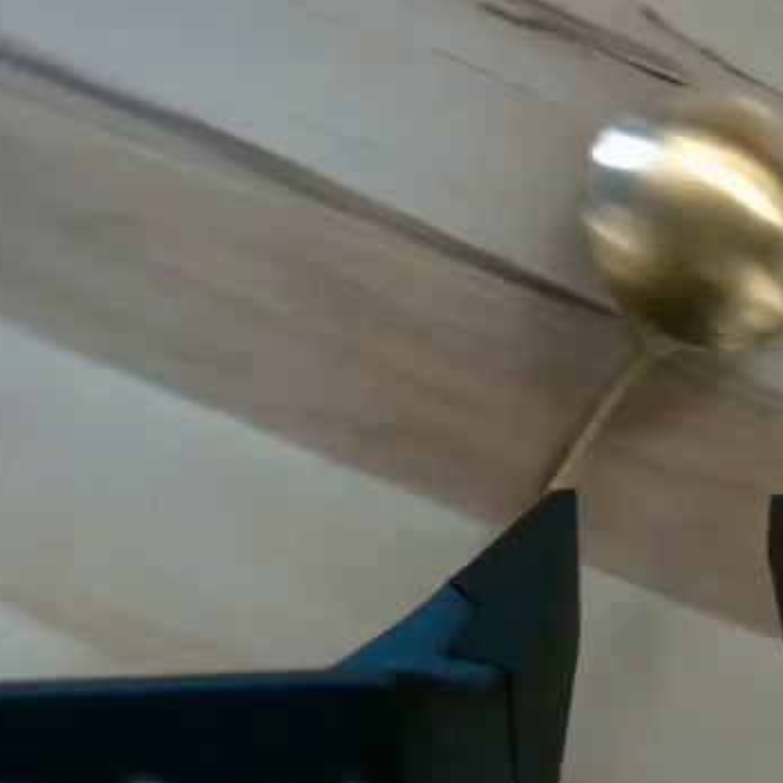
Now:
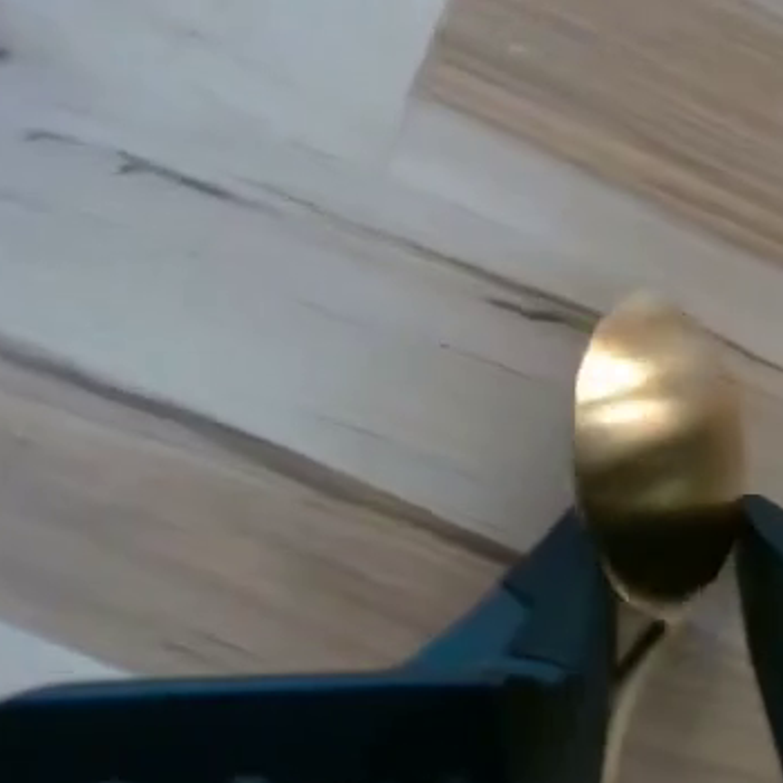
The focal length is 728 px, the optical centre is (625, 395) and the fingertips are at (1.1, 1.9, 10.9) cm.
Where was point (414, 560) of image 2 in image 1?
[410, 272]
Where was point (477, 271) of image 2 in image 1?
out of view
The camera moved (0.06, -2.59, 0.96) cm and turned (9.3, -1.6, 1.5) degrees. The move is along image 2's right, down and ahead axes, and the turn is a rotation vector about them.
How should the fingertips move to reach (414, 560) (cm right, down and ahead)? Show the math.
In image 1: (410, 272)
Lens distortion: small
With the camera's turn undone = (410, 272) rotated by (-9.3, 1.6, -1.5) degrees = (433, 397)
Parallax in y = 397 − 560 = -163 px
Pixels from centre = 397 − 395 = 2 px
Depth = (focal length × move down − pixels from centre × move ahead) / parallax = (728 × (-2.59) − 2 × 0.96) / (-163) = (-1885.52 − 1.92) / (-163) = -1887.44 / (-163) = 11.6 cm
Right of the camera = (x − centre x) × depth / focal length = (414 − 625) × 11.6 / 728 = -3.4 cm
Down from the camera = (y − centre y) × depth / focal length = (560 − 395) × 11.6 / 728 = 2.6 cm
From the fingertips = (right, down, depth) − fingertips = (-3.4, 2.6, 11.6) − (1.1, 1.9, 10.9) = (-4.5, 0.7, 0.7) cm
Between the fingers? maybe
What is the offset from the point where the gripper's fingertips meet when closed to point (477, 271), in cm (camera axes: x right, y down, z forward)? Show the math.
In image 1: out of view, so can't triangulate
Depth ≈ 10.9 cm
Right of the camera = (x − centre x) × depth / focal length = (477 − 625) × 10.9 / 728 = -2.2 cm
Down from the camera = (y − centre y) × depth / focal length = (271 − 395) × 10.9 / 728 = -1.9 cm
From the fingertips = (right, down, depth) − fingertips = (-2.2, -1.9, 10.9) − (1.1, 1.9, 10.9) = (-3.3, -3.8, 0.0) cm
Between the fingers? no
